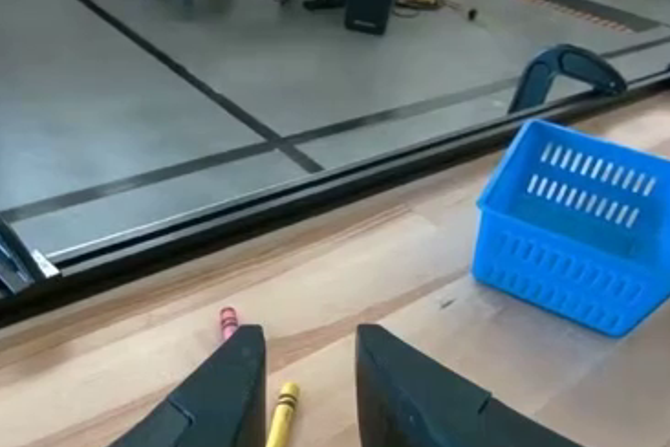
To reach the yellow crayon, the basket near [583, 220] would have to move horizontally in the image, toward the left.
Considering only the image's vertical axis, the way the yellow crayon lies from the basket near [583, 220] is down.
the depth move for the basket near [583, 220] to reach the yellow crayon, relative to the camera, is closer
